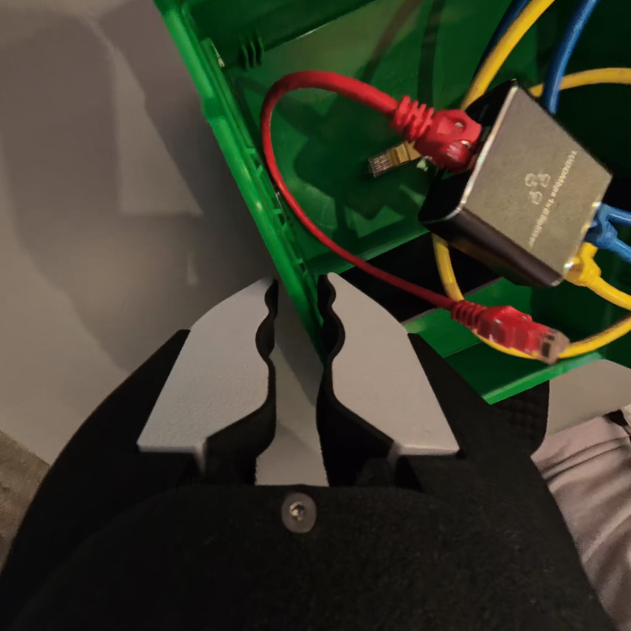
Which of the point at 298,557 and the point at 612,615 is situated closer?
the point at 298,557

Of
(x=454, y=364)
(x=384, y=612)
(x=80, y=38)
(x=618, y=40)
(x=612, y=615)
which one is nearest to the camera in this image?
(x=384, y=612)

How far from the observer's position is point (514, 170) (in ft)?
0.34

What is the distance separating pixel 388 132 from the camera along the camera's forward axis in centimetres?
18.0

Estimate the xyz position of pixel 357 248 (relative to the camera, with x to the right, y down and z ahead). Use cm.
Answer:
(2.9, -4.9, 21.5)

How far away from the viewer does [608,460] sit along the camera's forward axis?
443 mm

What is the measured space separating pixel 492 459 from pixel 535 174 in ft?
0.32

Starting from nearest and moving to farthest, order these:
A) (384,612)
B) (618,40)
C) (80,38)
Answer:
(384,612)
(80,38)
(618,40)

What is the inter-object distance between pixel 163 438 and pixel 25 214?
0.18 m

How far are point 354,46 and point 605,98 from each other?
0.14 m

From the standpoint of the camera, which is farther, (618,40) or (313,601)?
(618,40)

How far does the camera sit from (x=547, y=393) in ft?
1.08

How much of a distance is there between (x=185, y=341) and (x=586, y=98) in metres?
0.25

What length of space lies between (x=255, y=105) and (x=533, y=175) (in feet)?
0.44

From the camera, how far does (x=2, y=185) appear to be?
150 mm

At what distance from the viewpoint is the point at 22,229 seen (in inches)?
6.41

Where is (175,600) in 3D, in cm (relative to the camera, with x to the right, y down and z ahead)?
(-1.9, 3.8, 4.2)

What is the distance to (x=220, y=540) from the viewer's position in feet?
0.16

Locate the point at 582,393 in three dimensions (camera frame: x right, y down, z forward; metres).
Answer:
(0.313, 0.089, 0.379)

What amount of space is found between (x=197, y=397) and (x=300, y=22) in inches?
6.61

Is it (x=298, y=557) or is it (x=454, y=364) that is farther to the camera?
(x=454, y=364)

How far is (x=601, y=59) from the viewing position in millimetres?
159

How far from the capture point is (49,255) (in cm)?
17.3
